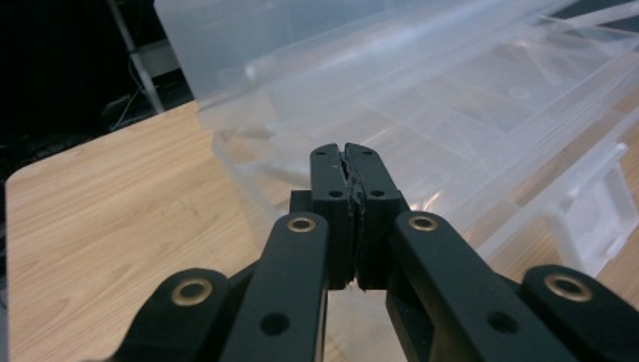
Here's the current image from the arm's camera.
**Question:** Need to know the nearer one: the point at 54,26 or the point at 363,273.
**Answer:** the point at 363,273

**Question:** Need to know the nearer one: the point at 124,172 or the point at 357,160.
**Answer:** the point at 357,160

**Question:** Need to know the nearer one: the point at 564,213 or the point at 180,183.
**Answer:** the point at 564,213

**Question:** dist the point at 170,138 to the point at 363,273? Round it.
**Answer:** approx. 40cm

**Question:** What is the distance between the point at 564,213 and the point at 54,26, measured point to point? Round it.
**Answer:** approx. 200cm

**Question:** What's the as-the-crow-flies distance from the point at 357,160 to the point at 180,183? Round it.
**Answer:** approx. 30cm

